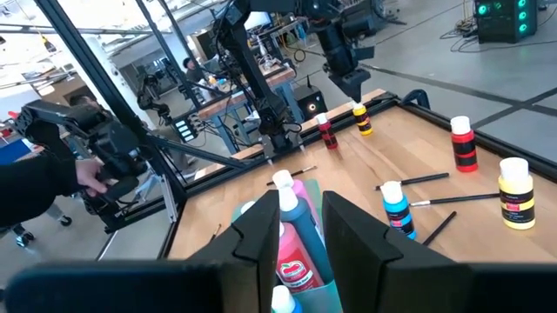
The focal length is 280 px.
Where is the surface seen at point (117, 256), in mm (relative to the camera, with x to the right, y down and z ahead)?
(-1419, 910, 2508)

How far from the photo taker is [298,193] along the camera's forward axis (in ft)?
1.387

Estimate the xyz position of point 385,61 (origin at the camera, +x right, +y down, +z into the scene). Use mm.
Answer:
(1559, -1328, 4018)

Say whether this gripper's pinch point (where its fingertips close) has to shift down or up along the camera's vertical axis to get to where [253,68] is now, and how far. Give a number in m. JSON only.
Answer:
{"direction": "up", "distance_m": 0.255}

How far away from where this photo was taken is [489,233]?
0.389 metres

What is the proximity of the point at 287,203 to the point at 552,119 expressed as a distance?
7.106 feet

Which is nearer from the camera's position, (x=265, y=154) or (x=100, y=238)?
(x=265, y=154)

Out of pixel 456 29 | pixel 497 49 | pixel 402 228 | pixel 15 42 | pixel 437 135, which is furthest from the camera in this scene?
pixel 15 42

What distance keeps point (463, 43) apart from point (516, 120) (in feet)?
6.588

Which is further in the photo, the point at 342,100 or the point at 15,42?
the point at 15,42

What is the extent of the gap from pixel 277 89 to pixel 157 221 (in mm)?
1794

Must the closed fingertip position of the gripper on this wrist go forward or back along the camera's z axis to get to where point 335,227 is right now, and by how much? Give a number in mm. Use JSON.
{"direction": "back", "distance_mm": 20}

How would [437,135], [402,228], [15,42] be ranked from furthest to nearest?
[15,42] > [437,135] > [402,228]

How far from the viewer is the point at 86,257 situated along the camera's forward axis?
266.1cm

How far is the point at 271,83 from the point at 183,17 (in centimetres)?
347.9

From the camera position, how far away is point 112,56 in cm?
490.2

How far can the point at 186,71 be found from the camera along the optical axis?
2484mm

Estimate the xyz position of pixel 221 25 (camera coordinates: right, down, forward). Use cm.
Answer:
(-14.1, -32.7, 71.6)

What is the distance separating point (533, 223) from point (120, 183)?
66.3 centimetres

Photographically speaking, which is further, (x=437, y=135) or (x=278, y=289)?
(x=437, y=135)

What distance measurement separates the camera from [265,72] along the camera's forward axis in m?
2.266

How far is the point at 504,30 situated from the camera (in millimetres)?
2905

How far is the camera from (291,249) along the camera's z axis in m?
0.347

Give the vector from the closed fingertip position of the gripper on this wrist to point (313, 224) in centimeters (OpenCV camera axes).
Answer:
(4.1, 8.0, 28.4)

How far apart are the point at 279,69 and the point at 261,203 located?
2.129 meters

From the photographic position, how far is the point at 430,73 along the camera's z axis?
3066 millimetres

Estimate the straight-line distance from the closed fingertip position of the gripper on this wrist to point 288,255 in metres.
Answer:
0.259
